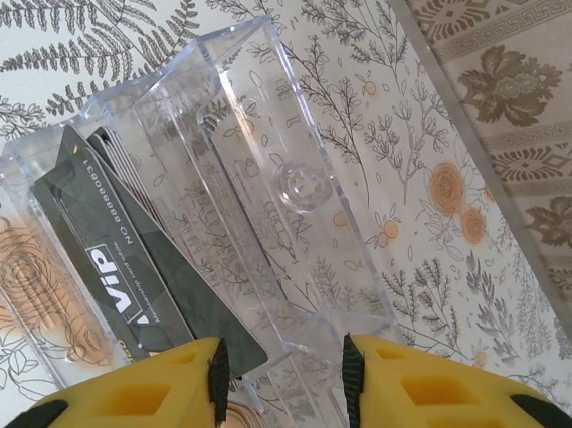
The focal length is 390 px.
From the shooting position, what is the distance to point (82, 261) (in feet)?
0.444

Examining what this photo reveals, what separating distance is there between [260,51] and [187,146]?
7.1cm

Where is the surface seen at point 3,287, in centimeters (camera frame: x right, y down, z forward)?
(-11.3, 3.0, 15.5)

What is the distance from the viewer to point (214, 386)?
8.0 centimetres

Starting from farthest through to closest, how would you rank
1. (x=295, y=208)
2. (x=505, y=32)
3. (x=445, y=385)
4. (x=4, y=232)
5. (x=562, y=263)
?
(x=562, y=263) → (x=505, y=32) → (x=295, y=208) → (x=4, y=232) → (x=445, y=385)

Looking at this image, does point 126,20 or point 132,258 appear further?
point 126,20

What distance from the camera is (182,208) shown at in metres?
0.190

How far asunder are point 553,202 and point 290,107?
26.1 cm

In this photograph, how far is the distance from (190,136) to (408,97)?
6.36 inches

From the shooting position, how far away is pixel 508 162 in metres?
0.340

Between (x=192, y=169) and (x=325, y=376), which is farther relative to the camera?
(x=325, y=376)

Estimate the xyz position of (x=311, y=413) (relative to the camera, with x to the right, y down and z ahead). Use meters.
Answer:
(0.014, 0.115, 0.228)

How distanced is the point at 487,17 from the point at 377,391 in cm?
29.3

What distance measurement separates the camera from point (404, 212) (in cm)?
27.0

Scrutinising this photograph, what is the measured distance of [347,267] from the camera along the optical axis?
0.244 m

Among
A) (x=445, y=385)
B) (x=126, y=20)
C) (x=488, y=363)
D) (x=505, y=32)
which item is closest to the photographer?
(x=445, y=385)

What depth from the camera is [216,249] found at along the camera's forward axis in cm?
20.0

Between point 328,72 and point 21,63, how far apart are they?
6.29 inches

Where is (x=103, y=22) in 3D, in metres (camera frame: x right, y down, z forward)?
(-0.084, -0.088, 0.175)

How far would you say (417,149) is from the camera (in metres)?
0.278

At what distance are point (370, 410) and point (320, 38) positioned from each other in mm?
218

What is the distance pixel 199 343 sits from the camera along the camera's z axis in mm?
85

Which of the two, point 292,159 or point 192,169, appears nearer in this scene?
point 192,169
